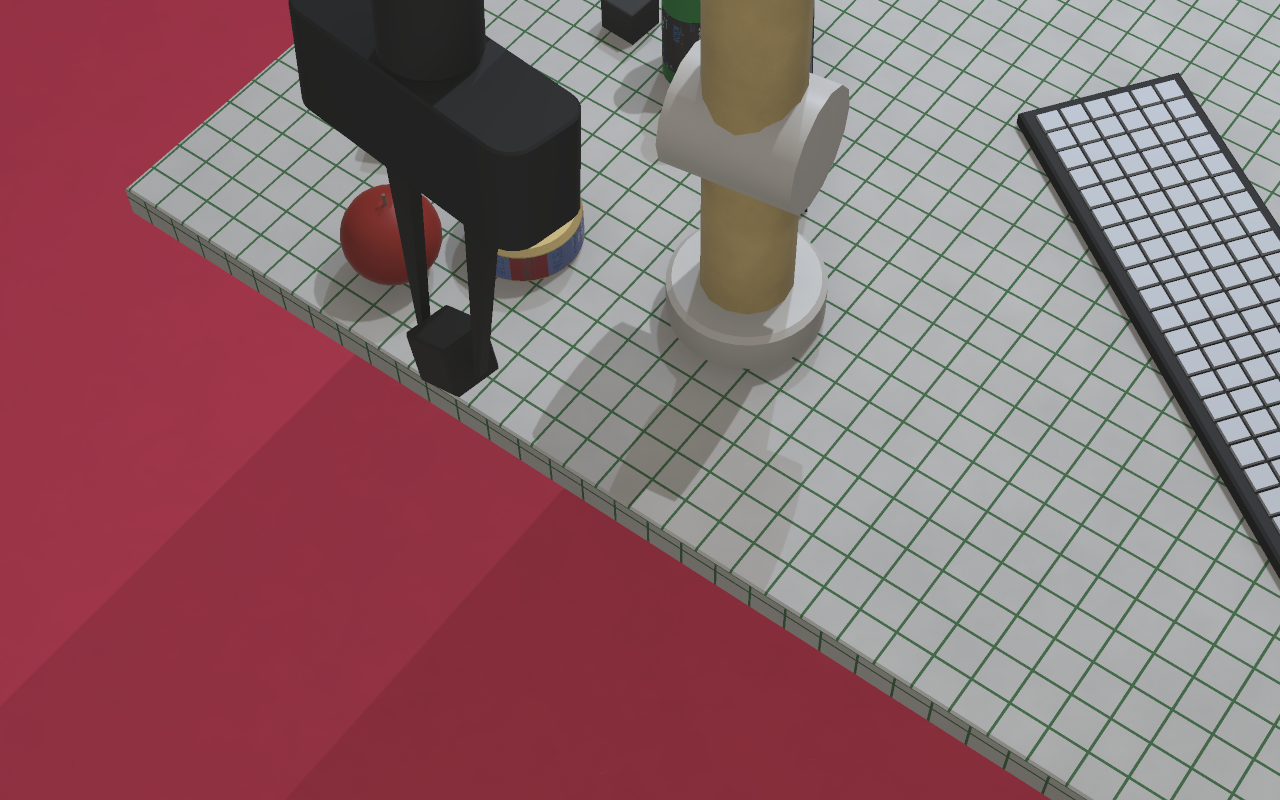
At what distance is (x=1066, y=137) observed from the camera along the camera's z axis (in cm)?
139.4

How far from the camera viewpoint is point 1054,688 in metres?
1.17

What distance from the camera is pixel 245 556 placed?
2.25m

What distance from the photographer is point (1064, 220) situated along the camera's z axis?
137.2 centimetres

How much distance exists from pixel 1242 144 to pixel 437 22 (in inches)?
34.12

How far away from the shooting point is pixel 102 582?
223.2 centimetres

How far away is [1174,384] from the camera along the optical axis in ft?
4.19

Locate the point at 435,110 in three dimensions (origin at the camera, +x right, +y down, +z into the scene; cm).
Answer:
(-7.8, -11.0, 73.1)

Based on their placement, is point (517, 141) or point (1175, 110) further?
point (1175, 110)

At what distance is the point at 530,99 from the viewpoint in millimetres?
736

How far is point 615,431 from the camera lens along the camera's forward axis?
4.194 ft

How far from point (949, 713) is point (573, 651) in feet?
3.43

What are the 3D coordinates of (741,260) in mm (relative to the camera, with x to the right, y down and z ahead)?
(66, -90, 1241)

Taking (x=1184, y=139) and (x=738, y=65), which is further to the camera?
(x=1184, y=139)

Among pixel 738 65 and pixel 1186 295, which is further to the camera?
pixel 1186 295

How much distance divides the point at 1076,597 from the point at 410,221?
558 millimetres

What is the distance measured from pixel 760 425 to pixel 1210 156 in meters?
0.40
